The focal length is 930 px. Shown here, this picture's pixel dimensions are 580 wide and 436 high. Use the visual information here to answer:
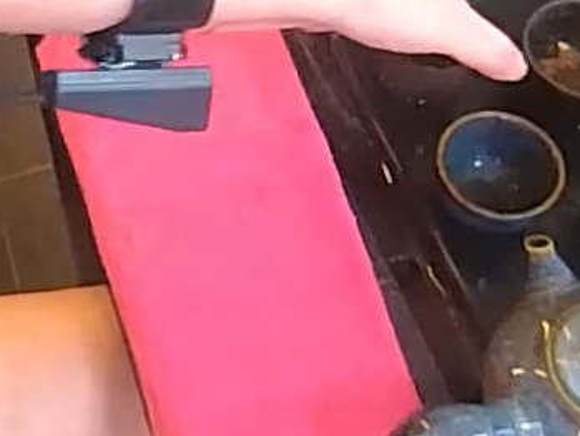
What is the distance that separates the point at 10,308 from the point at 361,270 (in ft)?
0.683

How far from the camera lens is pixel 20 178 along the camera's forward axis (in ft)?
3.530

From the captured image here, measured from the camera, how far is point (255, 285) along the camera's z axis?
44.6 centimetres

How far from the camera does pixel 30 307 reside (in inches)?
20.83

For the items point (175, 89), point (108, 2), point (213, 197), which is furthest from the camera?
point (213, 197)

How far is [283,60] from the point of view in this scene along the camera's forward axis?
20.33 inches

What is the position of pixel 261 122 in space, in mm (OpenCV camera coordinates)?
(-16, -51, 494)

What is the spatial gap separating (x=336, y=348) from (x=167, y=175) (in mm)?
124

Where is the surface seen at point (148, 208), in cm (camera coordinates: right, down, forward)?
(-7.2, -0.5, 46.4)

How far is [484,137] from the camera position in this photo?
1.640 ft

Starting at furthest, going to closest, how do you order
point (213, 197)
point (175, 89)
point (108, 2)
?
1. point (213, 197)
2. point (175, 89)
3. point (108, 2)

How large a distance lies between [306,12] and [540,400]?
7.61 inches

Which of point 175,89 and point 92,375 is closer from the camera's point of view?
point 175,89

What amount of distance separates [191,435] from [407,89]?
0.763 feet

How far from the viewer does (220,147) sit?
1.587ft

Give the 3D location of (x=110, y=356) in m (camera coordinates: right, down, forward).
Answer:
(-0.101, 0.078, 0.517)

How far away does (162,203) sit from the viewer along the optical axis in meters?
0.465

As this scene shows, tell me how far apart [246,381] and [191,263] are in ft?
0.214

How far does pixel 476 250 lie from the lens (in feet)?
1.745

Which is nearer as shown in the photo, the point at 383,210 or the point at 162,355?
the point at 162,355

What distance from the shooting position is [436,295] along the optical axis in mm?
497
